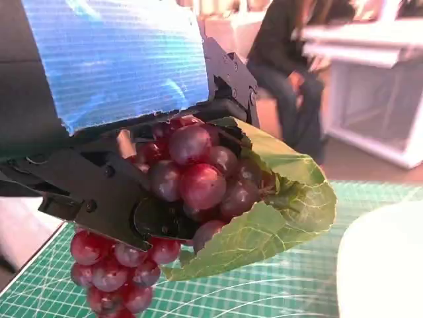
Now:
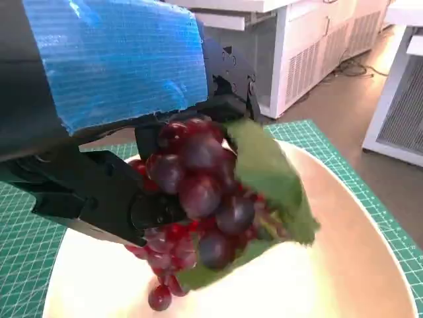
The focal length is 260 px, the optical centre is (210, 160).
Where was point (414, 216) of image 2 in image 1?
out of view
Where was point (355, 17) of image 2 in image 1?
out of view
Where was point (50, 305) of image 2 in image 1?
out of view
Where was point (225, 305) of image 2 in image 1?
out of view
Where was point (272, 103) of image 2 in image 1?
[409, 148]
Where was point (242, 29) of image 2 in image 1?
[391, 63]
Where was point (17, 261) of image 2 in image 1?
[232, 295]
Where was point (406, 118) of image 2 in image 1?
out of view
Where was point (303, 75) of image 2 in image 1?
out of view
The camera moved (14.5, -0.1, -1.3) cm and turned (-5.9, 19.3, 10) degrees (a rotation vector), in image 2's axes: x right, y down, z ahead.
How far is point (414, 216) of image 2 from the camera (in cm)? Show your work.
Match in image 1: out of view, so can't triangulate
Depth ≈ 124.4 cm
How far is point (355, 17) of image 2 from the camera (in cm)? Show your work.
Match in image 1: out of view, so can't triangulate
Depth ≈ 243.9 cm
